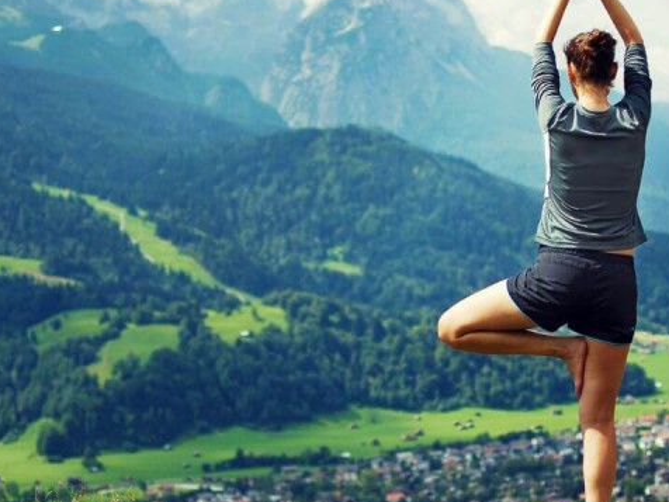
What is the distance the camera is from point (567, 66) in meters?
7.60

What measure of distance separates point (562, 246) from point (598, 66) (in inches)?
46.6

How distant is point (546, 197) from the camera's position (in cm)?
772

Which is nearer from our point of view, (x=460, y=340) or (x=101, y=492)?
(x=460, y=340)

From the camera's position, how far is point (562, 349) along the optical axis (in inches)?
307

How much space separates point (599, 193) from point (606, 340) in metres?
1.01

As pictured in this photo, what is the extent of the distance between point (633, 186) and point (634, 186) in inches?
1.1

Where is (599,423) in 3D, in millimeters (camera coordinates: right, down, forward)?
(1792, 1168, 7741)

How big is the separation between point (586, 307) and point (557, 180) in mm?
841

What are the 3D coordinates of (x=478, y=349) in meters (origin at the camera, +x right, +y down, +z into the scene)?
(1.01, 0.69, 8.03)

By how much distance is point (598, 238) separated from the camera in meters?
7.31

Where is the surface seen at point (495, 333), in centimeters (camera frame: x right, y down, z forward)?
(109, 56, 778)

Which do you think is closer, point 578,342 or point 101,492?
point 578,342

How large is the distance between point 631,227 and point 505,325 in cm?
107

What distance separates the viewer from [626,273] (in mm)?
7380

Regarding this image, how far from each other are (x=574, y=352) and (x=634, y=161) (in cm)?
136

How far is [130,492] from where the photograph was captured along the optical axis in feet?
36.6

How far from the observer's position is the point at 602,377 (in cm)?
766

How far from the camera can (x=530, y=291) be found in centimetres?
749

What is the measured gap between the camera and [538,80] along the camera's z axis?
7.65m
